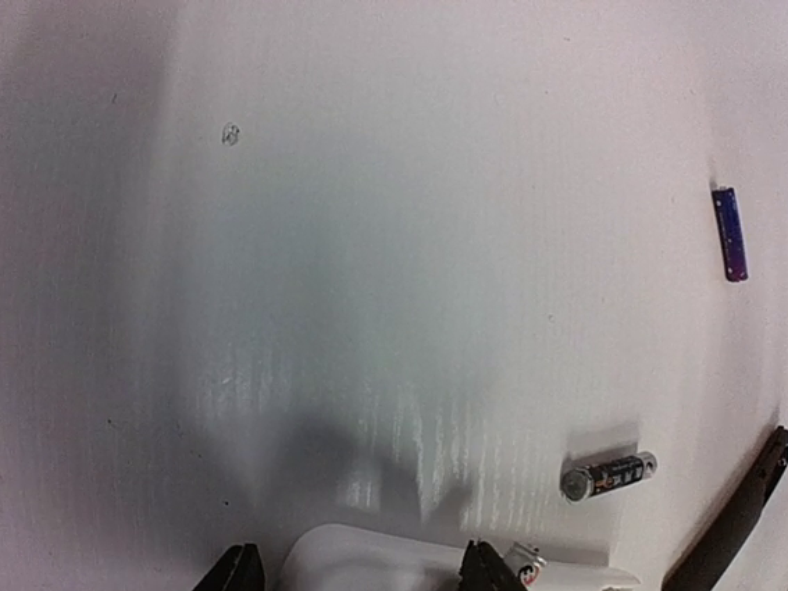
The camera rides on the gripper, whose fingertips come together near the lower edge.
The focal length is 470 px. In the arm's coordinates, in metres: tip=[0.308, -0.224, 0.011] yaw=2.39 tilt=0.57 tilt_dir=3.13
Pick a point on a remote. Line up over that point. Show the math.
Remote: pixel (727, 534)
Going straight down, the gripper lands at: (358, 570)
Offset right in the picture ~ 0.209 m
Offset up in the picture ~ -0.062 m (as if seen from straight overhead; perspective puts the point's pixel above the landing spot)
Picture right, in the arm's axes = (cos(yaw), sin(yaw)) = (cos(2.39), sin(2.39)) = (-0.731, 0.683)
Picture up, in the arm's axes = (-sin(yaw), cos(yaw)) = (-0.683, -0.731)
Move = offset right * picture right + offset up * picture up = 0.209 * (-0.731, 0.683) + (-0.062) * (-0.683, -0.731) = (-0.110, 0.188) m
Goal = tip + move = (0.308, -0.224) + (-0.110, 0.188) = (0.198, -0.036) m
Distance to move = sqrt((-0.110)**2 + 0.188**2) = 0.218 m
Already lined up (within 0.02 m)? 0.218 >= 0.02, so no
